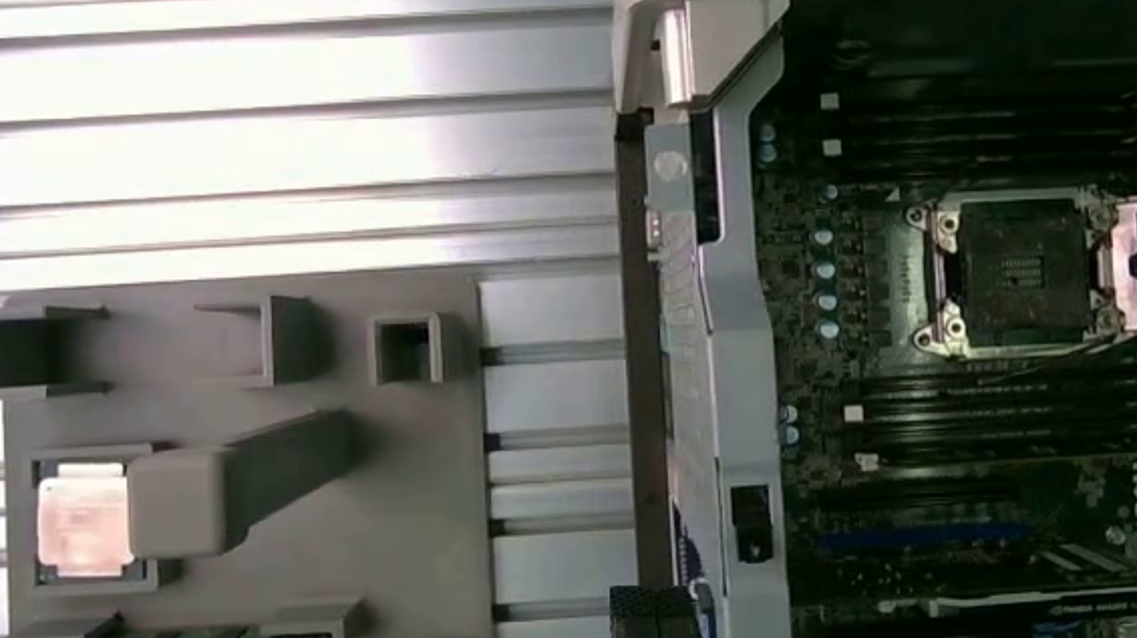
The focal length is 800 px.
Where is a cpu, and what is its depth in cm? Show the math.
Position in the image: (89, 522)
Edge pixels: (85, 463), (85, 578)
Size in pixels = 578 - 463 = 115 px
Physical size ≈ 5.0 cm
Depth = focal length * physical size / size in pixels = 800 * 5.0 / 115 = 34.8 cm
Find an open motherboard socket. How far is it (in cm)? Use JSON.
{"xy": [1017, 276], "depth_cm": 35.7}
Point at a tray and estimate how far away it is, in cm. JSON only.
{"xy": [429, 498], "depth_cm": 36.6}
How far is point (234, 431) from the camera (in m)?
0.365
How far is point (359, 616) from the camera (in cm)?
36.0
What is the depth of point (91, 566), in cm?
34.7
